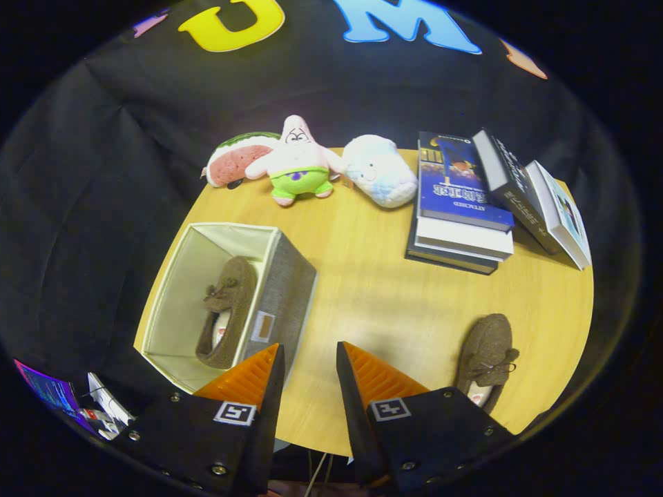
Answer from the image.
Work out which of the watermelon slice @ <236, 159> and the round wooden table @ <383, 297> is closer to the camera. The round wooden table
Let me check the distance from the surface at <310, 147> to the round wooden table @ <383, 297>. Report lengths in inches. 14.7 in
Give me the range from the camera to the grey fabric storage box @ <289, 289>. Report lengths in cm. 29.4 cm
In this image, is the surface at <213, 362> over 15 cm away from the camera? Yes
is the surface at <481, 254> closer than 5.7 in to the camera No
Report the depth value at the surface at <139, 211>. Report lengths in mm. 695 mm
